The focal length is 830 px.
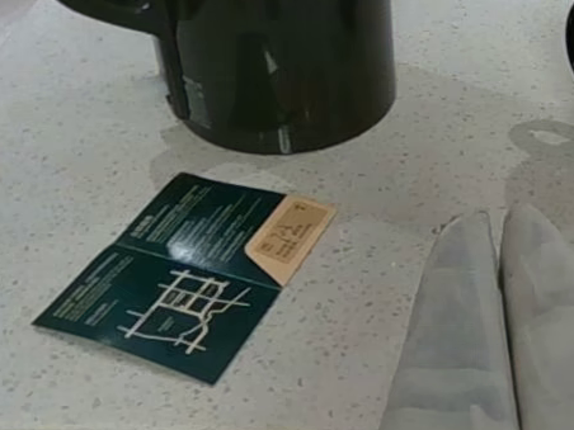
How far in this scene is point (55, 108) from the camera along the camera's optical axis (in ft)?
1.837

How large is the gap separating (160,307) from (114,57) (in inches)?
10.08

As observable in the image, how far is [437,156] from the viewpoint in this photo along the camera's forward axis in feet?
1.595

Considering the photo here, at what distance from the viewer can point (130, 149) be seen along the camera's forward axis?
0.518 m

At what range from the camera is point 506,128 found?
502 millimetres

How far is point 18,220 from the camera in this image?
1.556ft

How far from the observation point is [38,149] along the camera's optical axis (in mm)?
525

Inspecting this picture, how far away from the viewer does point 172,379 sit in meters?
0.375

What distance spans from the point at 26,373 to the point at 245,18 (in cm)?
21.1

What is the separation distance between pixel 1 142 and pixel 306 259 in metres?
0.219

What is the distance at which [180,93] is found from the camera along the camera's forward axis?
1.664 feet

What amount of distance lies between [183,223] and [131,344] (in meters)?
0.088

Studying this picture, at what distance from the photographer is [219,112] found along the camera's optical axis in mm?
496

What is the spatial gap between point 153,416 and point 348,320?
0.098 m

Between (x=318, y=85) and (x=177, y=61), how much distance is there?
0.268 ft

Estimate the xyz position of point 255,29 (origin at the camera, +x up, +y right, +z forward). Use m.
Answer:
(0.098, -0.015, 0.457)

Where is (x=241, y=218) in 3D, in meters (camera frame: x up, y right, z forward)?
(-0.003, -0.023, 0.455)

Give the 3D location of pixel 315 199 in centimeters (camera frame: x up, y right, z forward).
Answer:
(0.8, 1.7, 46.3)
